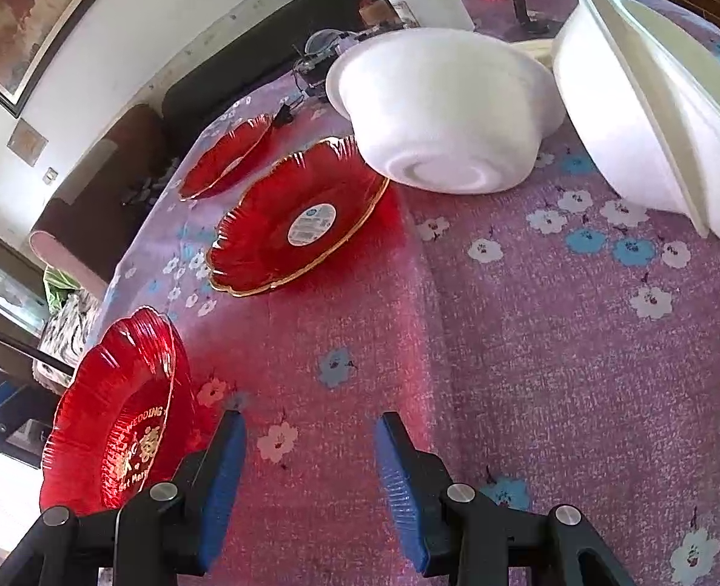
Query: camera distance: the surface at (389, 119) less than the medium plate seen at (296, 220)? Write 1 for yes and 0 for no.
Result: 1
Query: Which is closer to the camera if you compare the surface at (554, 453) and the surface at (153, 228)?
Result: Between the surface at (554, 453) and the surface at (153, 228), the one closer to the camera is the surface at (554, 453).
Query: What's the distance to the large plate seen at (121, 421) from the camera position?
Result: Measured from the camera, the large plate seen at (121, 421) is 0.262 m away.
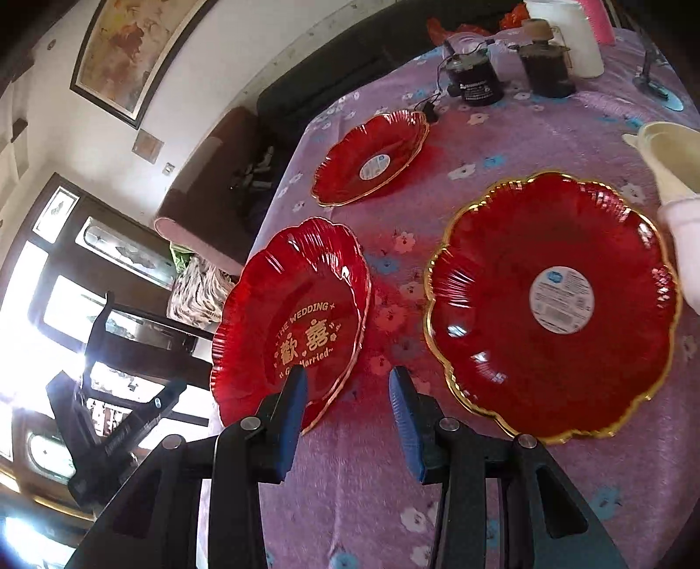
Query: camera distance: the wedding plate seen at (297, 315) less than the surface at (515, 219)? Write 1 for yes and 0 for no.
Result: 0
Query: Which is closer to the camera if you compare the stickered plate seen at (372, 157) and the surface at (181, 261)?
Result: Between the stickered plate seen at (372, 157) and the surface at (181, 261), the one closer to the camera is the stickered plate seen at (372, 157).
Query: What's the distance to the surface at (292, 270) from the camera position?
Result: Measured from the camera, the surface at (292, 270) is 0.275 m away.
